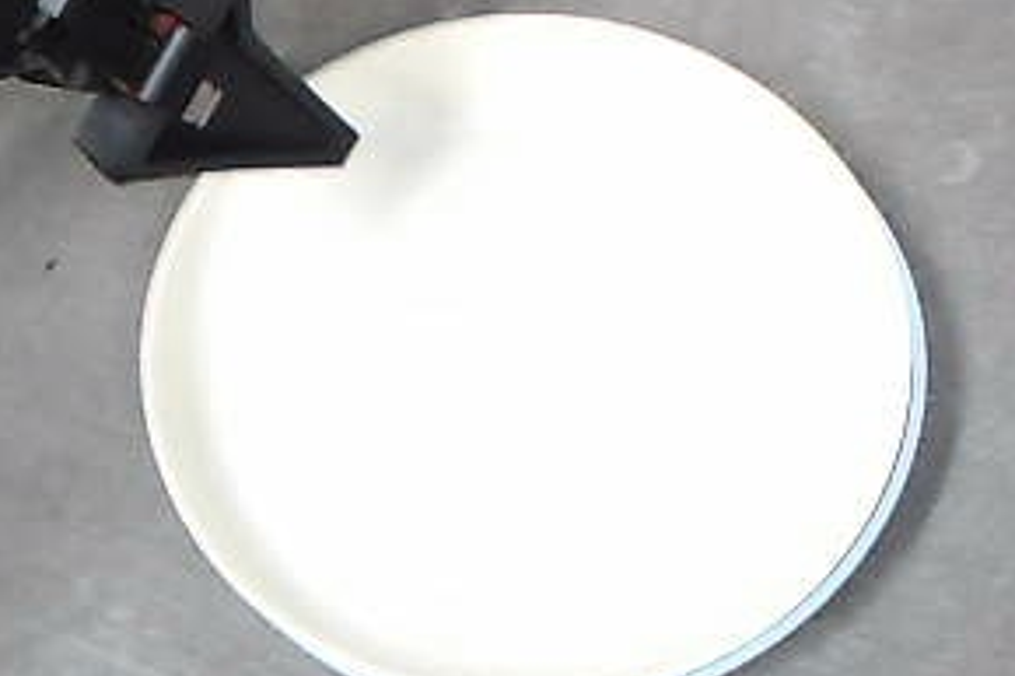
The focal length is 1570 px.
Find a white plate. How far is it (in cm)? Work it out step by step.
Location: (540, 394)
Opposite edges: (264, 612), (807, 127)
Apparent size = √((807 − 264)² + (612 − 127)²) = 728 px
Actual size ≈ 20.2 cm
Depth = focal length × actual size ÷ apparent size = 1570 × 20.2 ÷ 728 = 43.6 cm
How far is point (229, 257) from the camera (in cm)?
47.7
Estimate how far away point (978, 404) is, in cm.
42.0
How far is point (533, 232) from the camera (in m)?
0.465
